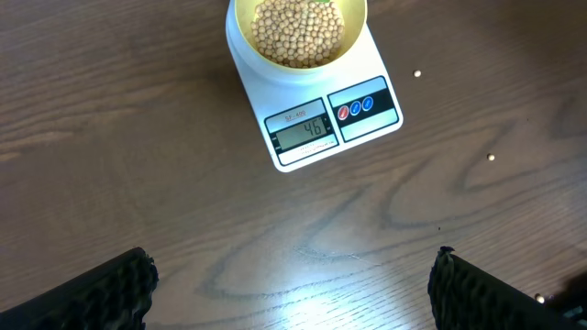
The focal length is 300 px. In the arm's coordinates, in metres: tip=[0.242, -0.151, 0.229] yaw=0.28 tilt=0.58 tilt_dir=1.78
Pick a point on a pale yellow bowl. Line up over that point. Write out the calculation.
Pale yellow bowl: at (298, 33)
Spot straight below the gripper: (284, 221)
Offset right in the image ~ 0.010 m
Offset up in the image ~ 0.187 m
Image right, in the arm's axes = (cos(yaw), sin(yaw)) = (cos(0.28), sin(0.28)) = (0.961, 0.276)
Image up, in the arm's axes = (-sin(yaw), cos(yaw)) = (-0.276, 0.961)
Move = offset right * image right + offset up * image up = 0.010 * (0.961, 0.276) + 0.187 * (-0.276, 0.961) = (-0.042, 0.182) m
Goal = tip + move = (0.242, -0.151) + (-0.042, 0.182) = (0.200, 0.031) m
Distance to move = sqrt((-0.042)**2 + 0.182**2) = 0.187 m
Lined up already (within 0.02 m)? 0.187 >= 0.02, so no
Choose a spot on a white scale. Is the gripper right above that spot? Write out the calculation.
White scale: at (315, 124)
Spot straight below the gripper: (284, 221)
Offset right in the image ~ 0.032 m
Offset up in the image ~ 0.104 m
Image right, in the arm's axes = (cos(yaw), sin(yaw)) = (cos(0.28), sin(0.28)) = (0.961, 0.276)
Image up, in the arm's axes = (-sin(yaw), cos(yaw)) = (-0.276, 0.961)
Move = offset right * image right + offset up * image up = 0.032 * (0.961, 0.276) + 0.104 * (-0.276, 0.961) = (0.002, 0.109) m
Goal = tip + move = (0.242, -0.151) + (0.002, 0.109) = (0.244, -0.042) m
Distance to move = sqrt(0.002**2 + 0.109**2) = 0.109 m
Lined up (within 0.02 m)? 0.109 >= 0.02, so no
